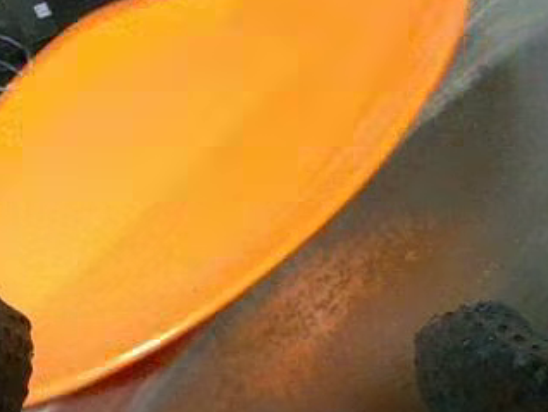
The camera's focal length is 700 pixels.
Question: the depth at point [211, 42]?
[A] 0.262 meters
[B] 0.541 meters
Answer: A

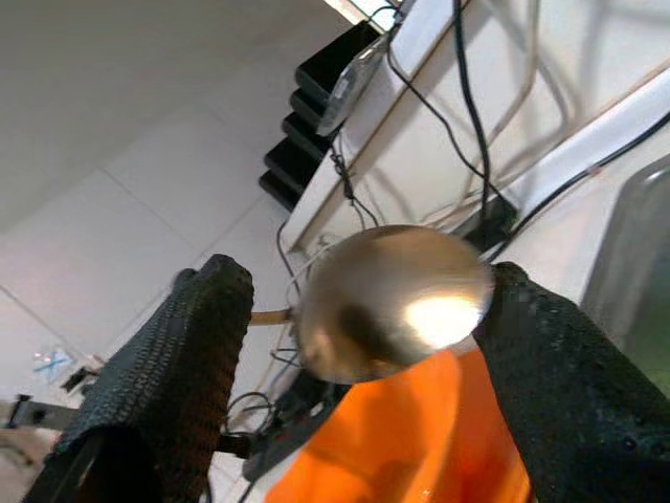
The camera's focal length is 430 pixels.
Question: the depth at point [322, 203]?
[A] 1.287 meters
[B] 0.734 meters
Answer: B

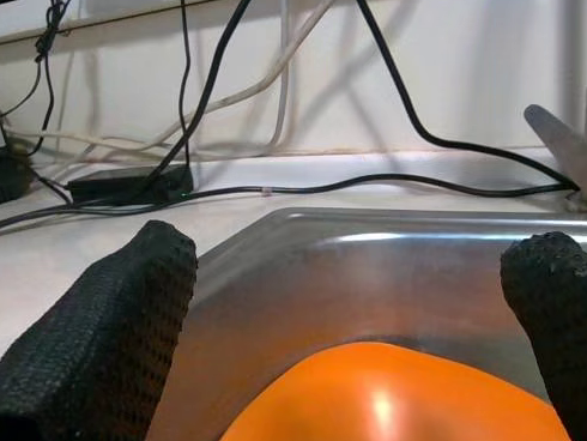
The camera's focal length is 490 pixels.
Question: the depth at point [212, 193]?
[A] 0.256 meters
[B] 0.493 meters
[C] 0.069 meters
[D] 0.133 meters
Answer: B

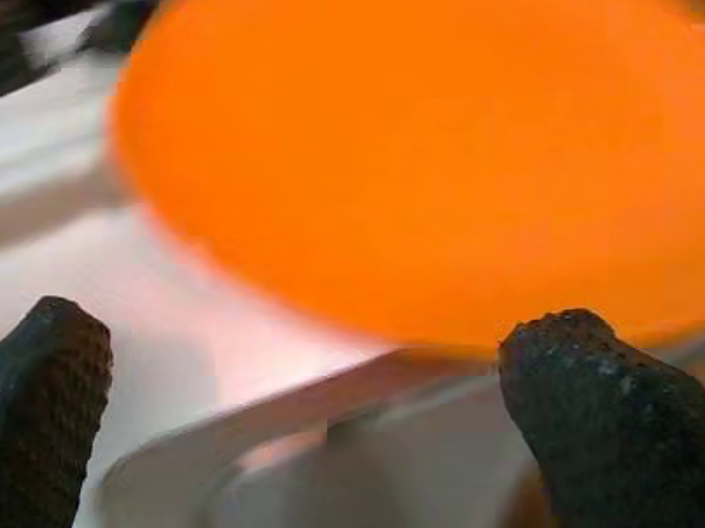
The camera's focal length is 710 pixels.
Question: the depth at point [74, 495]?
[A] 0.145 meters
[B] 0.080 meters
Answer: B

